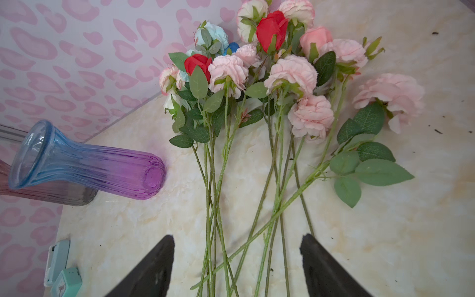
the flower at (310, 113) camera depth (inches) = 9.5
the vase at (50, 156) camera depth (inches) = 10.6
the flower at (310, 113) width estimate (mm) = 63
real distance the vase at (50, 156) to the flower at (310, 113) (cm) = 41.5
